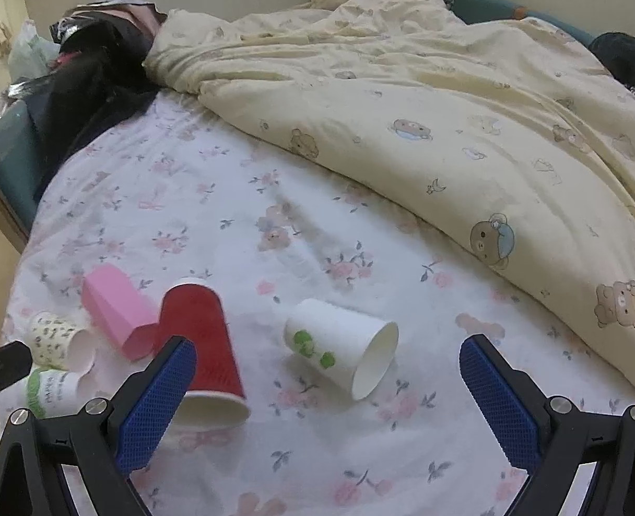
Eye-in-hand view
Operator: Report the depth value at point (x=300, y=83). Roughly is fine. Don't use digits.
Robot: forty-seven centimetres
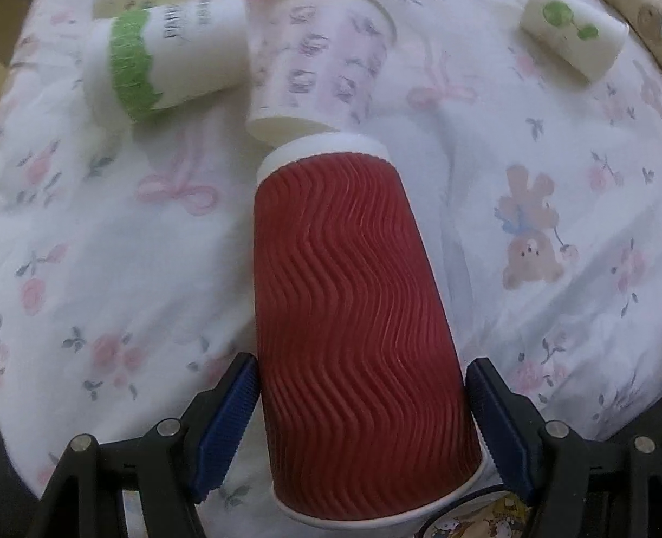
Operator: Report the depth value at point (x=165, y=151). Roughly is fine. Don't use digits.
Robot: sixteen centimetres
